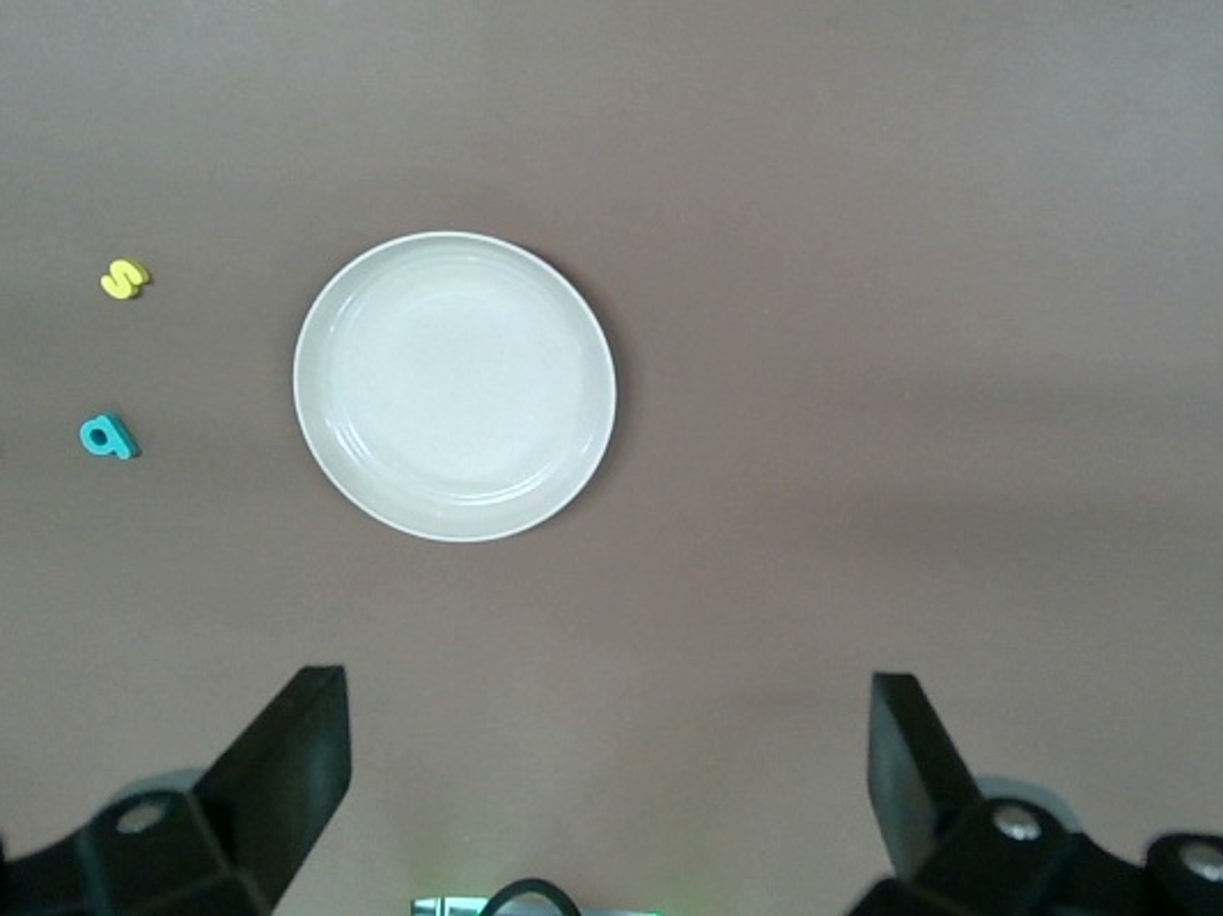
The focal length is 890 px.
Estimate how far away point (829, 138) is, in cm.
53.8
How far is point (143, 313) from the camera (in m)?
0.563
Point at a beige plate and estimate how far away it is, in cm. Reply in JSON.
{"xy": [457, 386], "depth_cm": 56.9}
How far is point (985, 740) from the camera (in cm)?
63.5
